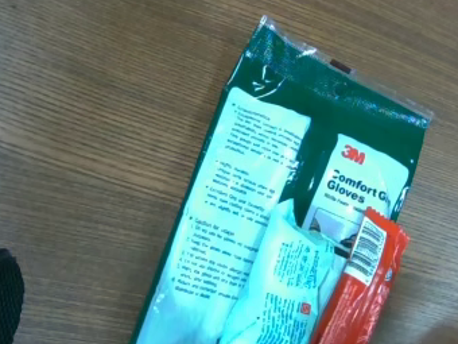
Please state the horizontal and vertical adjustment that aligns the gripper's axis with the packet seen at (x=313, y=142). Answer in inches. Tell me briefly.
Move 1.5 inches right and 2.2 inches down.
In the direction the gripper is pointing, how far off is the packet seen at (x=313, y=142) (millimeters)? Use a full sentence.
The approach-axis offset between the TCP and the packet seen at (x=313, y=142) is 158 millimeters.
